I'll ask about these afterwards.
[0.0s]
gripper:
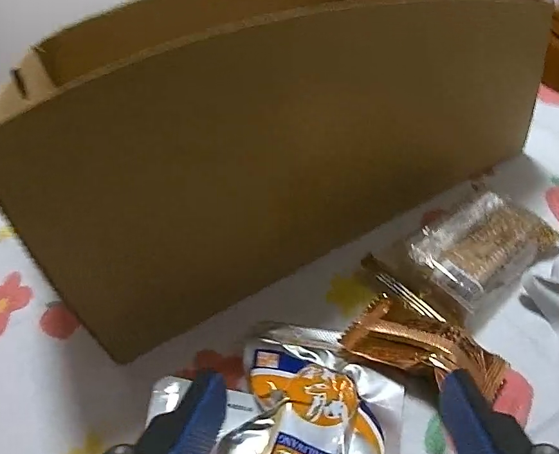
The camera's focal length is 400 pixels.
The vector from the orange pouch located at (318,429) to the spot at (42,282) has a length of 0.202 metres.
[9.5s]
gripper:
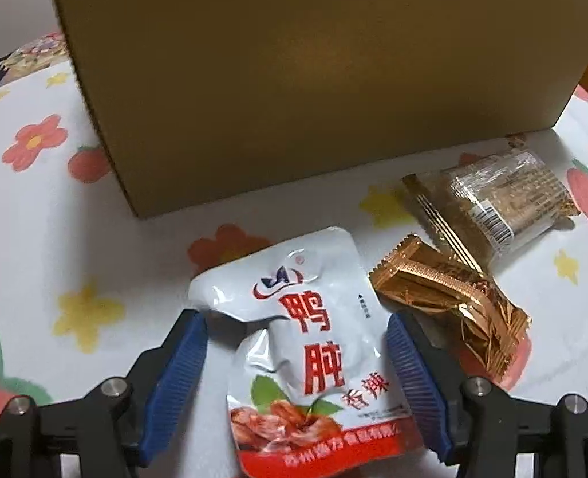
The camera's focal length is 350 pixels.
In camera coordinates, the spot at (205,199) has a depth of 0.156 metres.
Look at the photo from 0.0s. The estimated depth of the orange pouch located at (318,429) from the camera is 0.117 metres.
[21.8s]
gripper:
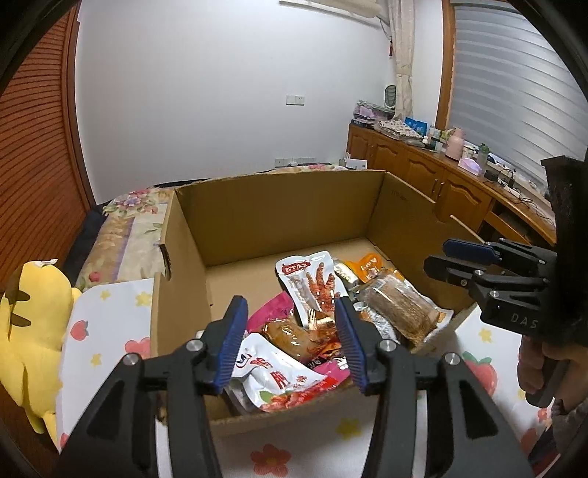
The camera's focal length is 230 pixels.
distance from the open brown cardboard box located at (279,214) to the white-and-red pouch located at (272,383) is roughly 0.210 metres
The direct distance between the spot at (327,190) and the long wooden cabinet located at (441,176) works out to 1.328 metres.
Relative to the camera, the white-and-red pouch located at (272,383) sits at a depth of 0.143 metres.
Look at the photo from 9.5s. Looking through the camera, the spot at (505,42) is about 0.130 metres away.
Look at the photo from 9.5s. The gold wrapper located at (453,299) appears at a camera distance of 0.119 metres.
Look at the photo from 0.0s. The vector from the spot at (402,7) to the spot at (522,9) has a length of 0.098 metres.
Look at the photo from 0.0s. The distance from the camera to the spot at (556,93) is 0.346 metres.
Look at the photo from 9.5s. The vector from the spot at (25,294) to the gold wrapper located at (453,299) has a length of 0.181 metres.
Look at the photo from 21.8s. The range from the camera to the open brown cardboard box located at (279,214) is 0.298 metres.
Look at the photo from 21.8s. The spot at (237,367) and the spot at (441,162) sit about 1.551 metres from each other.
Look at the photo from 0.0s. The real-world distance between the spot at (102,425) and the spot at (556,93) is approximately 0.496 metres.
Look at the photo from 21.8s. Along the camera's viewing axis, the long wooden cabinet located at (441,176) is 1.188 metres out.
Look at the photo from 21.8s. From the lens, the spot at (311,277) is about 0.279 metres away.
